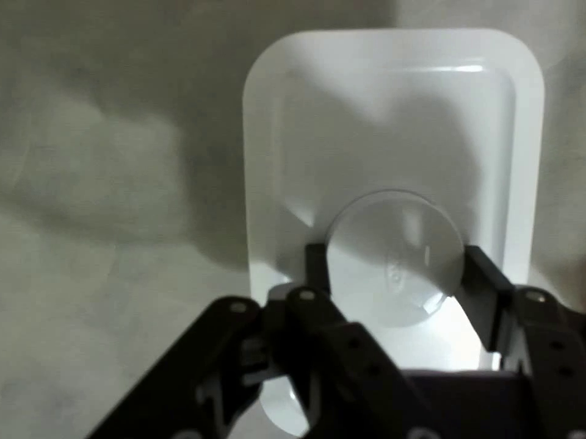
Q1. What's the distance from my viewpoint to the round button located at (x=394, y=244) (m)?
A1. 0.166 meters.

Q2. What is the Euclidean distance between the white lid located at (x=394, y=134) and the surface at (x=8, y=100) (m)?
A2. 0.203 meters.

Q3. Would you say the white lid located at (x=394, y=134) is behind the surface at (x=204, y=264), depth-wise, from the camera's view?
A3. No.

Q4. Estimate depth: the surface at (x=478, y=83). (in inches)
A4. 6.2 inches.

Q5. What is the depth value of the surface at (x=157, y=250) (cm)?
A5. 26.7 centimeters.

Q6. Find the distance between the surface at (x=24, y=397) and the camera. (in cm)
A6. 30.1 centimeters.

